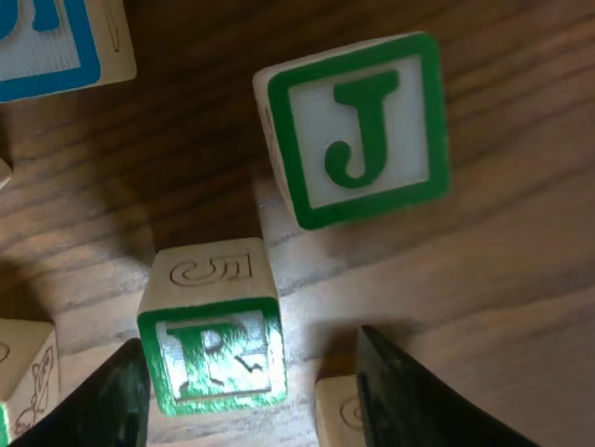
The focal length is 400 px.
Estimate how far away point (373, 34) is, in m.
0.095
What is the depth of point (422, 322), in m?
0.125
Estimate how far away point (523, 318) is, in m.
0.126
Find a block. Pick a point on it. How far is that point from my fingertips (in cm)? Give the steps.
Where the fingertips would meet: pixel (240, 369), depth ≈ 9.5 cm
Block: pixel (351, 99), depth ≈ 6.9 cm
Forward = object depth − fingertip depth = 6.9 − 9.5 = -2.6 cm
Right of the fingertips ≈ 1.9 cm
Down from the fingertips ≈ -5.6 cm
Distance = √(forward² + right² + down²) = √((-2.6)² + 1.9² + (-5.6)²) = 6.5 cm
